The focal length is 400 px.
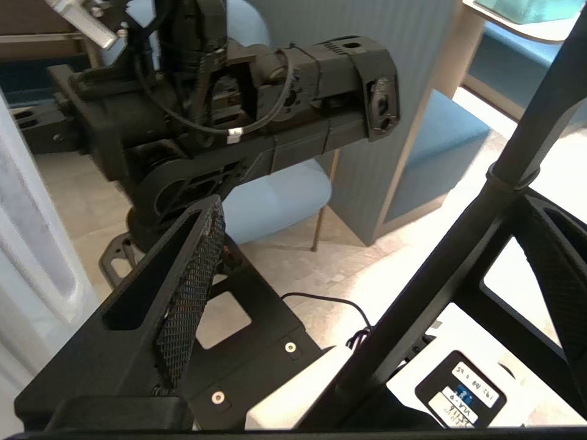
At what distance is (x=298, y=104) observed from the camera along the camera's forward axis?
0.416 metres

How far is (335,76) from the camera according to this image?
1.395 ft

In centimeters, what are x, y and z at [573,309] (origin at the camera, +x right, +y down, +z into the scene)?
(6.5, 2.1, 8.5)

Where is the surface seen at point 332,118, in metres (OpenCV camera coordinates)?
(0.047, -0.119, 0.460)

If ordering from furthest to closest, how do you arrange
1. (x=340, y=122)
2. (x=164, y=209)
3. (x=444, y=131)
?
(x=444, y=131) > (x=340, y=122) > (x=164, y=209)

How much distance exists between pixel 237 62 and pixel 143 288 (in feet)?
1.027

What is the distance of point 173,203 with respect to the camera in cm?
38.3

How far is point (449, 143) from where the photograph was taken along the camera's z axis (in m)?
1.358

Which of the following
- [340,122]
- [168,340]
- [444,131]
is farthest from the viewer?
[444,131]

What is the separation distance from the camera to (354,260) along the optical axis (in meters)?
1.536

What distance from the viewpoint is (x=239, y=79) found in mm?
377

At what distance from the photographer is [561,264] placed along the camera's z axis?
0.091m

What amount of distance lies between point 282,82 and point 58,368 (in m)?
0.356

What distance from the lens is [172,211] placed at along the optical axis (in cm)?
38.9

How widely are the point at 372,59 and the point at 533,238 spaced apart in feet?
1.234

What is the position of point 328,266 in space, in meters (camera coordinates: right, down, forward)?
(0.134, 0.174, 1.500)

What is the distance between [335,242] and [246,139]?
121.3cm

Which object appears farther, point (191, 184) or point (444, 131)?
point (444, 131)

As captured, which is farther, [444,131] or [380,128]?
[444,131]

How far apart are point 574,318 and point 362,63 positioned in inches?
15.72

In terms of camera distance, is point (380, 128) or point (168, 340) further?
point (380, 128)

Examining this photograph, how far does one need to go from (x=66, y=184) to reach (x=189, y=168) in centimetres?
161.2

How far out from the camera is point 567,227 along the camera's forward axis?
0.099 metres
